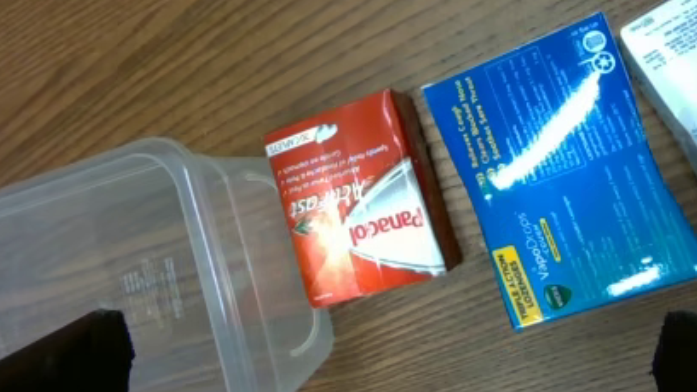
lateral correction for the blue box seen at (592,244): right
fingertips → the red pack (centimetres): 16
forward gap from fingertips along the gripper's axis to the blue box (centimetres): 11
